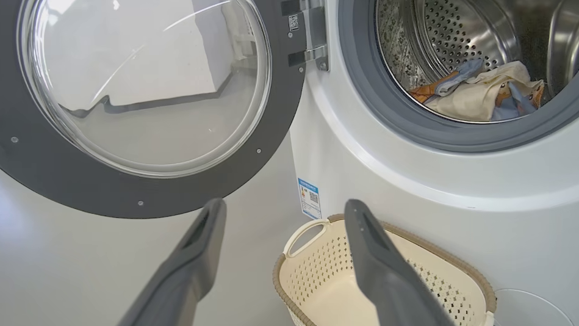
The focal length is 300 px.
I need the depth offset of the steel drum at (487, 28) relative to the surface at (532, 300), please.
186 mm behind.

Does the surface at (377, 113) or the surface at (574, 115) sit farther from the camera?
The surface at (377, 113), it's more distant.

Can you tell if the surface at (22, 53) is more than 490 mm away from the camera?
no

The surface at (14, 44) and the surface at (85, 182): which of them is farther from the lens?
I'd go with the surface at (85, 182).

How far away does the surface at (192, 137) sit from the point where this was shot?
Depth: 411 mm.

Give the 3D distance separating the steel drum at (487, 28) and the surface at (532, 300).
477 mm

